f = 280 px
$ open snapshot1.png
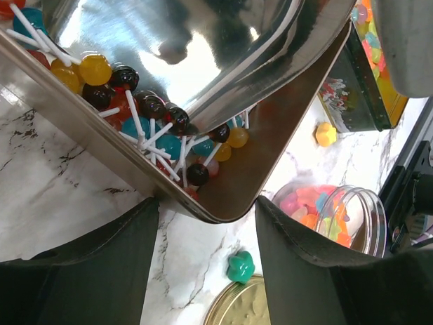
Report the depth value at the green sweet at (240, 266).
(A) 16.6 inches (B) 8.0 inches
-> B
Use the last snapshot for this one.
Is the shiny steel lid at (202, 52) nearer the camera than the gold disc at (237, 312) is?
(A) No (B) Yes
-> B
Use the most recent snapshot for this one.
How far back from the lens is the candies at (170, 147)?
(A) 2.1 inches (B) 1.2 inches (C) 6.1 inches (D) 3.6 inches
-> C
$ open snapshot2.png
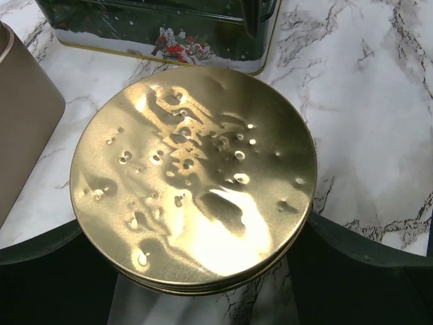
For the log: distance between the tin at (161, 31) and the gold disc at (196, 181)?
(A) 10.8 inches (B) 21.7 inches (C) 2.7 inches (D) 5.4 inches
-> D
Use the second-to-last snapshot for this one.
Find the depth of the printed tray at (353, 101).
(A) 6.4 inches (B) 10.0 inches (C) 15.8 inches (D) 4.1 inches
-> B
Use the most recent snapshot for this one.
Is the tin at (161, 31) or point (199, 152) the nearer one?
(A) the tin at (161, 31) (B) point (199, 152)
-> B
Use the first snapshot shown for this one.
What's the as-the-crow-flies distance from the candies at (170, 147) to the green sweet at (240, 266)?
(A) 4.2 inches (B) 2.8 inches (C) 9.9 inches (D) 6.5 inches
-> A
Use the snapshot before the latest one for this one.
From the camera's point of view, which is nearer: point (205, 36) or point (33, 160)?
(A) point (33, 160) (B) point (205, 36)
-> A
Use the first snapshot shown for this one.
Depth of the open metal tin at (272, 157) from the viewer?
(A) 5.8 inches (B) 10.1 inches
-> A
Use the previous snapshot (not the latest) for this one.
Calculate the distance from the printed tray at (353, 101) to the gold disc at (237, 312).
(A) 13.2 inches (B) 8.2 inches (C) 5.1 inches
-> B
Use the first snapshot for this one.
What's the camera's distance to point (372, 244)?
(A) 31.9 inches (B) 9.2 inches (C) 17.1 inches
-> B
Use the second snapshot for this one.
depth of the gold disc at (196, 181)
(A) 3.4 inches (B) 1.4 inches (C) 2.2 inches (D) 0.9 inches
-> A
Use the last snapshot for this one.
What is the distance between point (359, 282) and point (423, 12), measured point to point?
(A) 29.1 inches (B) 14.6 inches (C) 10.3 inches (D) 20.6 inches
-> C
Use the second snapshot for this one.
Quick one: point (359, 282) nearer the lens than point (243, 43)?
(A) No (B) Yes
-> B
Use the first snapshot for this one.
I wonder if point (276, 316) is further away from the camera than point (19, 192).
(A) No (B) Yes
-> A
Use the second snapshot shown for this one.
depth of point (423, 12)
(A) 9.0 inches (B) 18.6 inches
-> A
